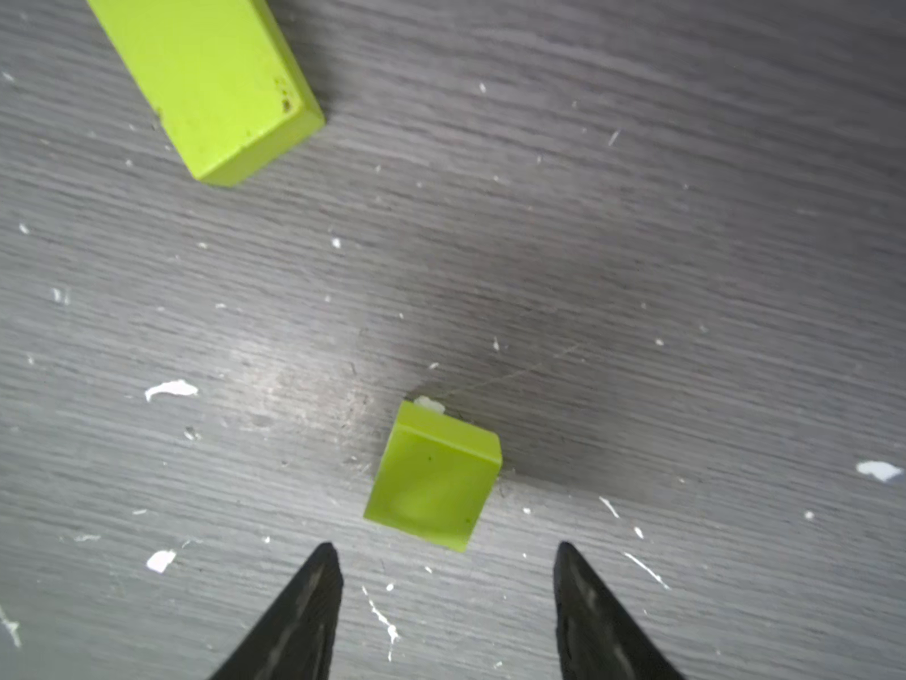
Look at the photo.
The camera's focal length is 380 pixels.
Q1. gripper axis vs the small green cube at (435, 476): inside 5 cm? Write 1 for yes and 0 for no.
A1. 1

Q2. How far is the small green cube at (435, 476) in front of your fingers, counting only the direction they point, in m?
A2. 0.006

